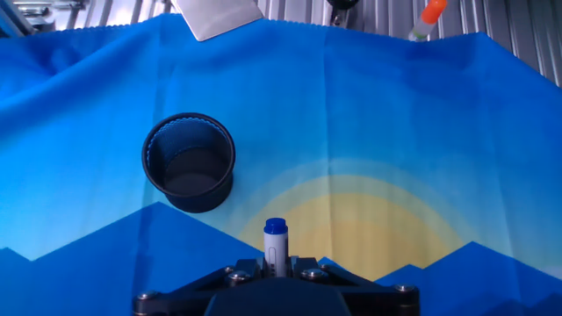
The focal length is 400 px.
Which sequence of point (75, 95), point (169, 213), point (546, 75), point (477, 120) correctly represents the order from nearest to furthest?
point (169, 213) → point (75, 95) → point (477, 120) → point (546, 75)

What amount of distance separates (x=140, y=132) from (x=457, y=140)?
41.3 cm

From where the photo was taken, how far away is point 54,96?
480mm

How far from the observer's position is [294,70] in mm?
543

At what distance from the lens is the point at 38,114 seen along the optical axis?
47.6 cm

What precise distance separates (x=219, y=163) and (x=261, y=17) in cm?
22.0

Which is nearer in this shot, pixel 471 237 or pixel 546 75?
pixel 471 237

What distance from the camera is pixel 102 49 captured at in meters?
0.50

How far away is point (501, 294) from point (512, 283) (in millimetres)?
20

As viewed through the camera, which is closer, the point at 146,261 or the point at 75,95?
the point at 146,261

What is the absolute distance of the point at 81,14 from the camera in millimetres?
535

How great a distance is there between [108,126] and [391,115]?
1.193 feet

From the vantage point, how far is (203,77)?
1.716ft

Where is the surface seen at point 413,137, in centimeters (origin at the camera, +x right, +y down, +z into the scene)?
(17.3, -2.3, 53.0)

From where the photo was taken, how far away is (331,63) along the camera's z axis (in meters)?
0.55

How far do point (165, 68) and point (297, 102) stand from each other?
177mm

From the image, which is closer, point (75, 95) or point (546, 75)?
point (75, 95)

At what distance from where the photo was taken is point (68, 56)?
1.636 feet

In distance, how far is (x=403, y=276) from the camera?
0.47 meters

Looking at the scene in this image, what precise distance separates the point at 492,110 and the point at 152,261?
487mm

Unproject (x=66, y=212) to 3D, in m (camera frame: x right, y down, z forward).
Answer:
(-0.244, 0.066, 0.448)

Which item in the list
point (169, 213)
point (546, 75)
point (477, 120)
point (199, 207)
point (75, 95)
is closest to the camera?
point (199, 207)

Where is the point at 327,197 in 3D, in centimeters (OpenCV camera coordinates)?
(5.5, 5.4, 48.9)
